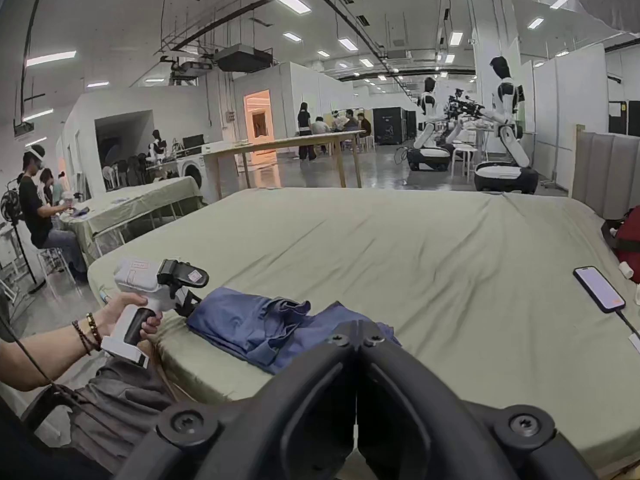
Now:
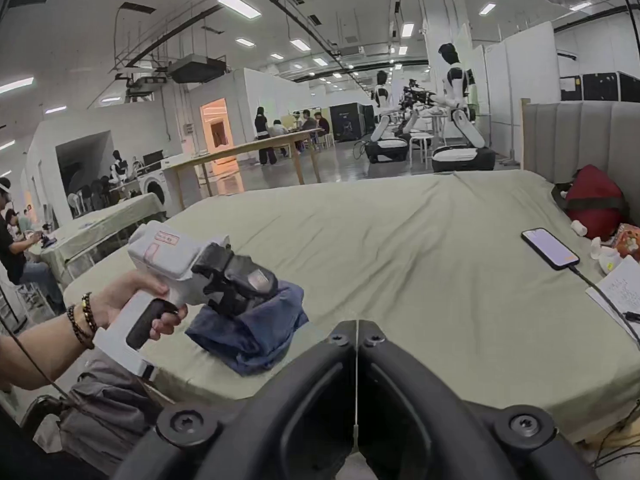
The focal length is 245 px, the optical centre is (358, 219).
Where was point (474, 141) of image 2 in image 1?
[519, 160]
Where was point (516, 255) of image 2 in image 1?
[568, 292]
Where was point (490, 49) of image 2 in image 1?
[539, 65]
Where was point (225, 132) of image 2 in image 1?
[266, 123]
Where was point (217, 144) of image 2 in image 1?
[258, 134]
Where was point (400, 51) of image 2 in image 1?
[446, 59]
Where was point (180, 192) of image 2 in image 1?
[218, 178]
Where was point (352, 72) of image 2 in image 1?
[397, 75]
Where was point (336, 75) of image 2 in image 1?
[380, 77]
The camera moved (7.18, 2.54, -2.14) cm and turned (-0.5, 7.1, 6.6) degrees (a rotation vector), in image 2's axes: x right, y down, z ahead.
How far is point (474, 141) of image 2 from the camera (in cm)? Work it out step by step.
Same point in image 1: (519, 160)
Lens distortion: too large to triangulate
Depth by eye ≈ 241.8 cm
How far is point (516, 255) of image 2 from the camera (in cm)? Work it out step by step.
Same point in image 1: (568, 292)
Lens distortion: too large to triangulate
Depth by eye ≈ 46.1 cm
